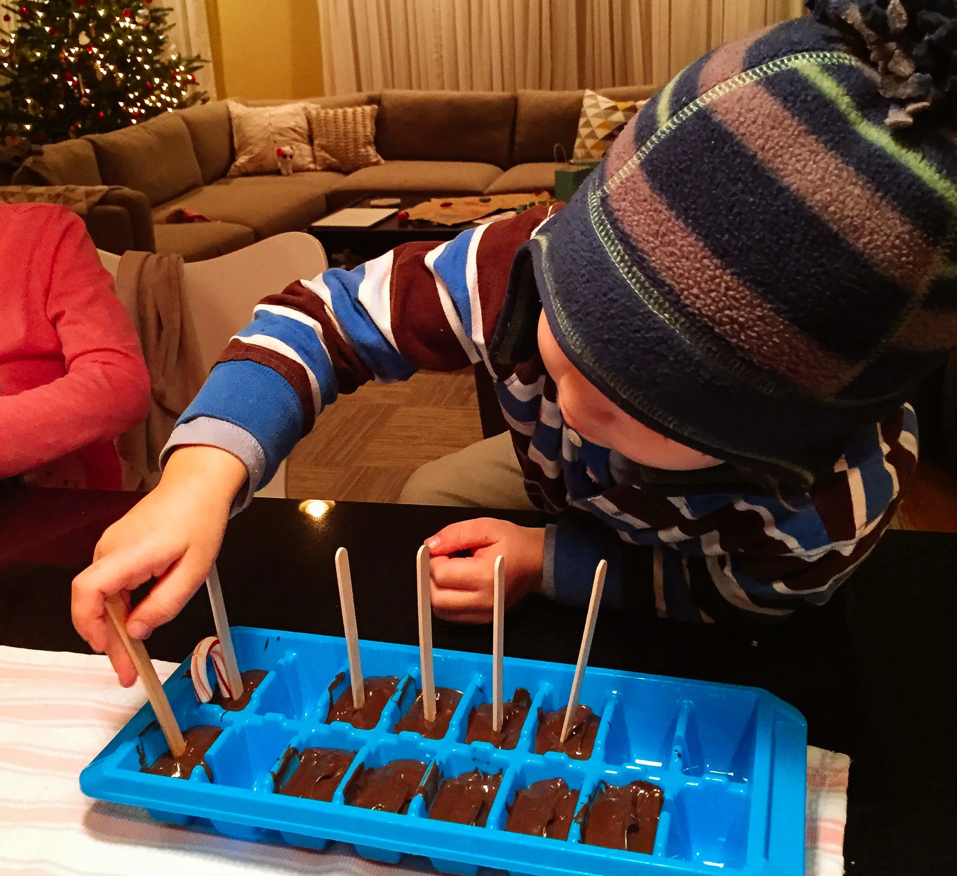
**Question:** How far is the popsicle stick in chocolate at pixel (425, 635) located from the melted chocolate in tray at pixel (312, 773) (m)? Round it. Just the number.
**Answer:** 0.10

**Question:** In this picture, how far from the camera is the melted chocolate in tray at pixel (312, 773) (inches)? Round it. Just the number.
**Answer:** 29

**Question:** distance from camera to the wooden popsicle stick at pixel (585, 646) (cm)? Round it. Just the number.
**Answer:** 72

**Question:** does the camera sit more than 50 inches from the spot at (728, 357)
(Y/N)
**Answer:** N

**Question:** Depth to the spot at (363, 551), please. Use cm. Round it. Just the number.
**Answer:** 90

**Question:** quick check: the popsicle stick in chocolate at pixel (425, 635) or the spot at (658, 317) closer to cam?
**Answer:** spot at (658, 317)

